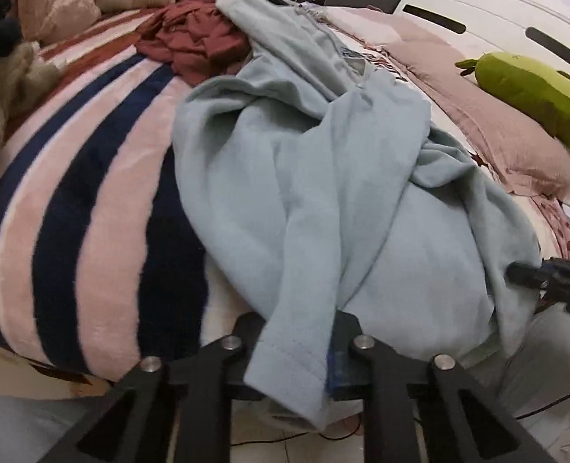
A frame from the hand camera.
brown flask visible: No.
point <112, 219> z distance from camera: 121 mm.
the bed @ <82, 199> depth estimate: 121 mm.
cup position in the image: Not in frame.
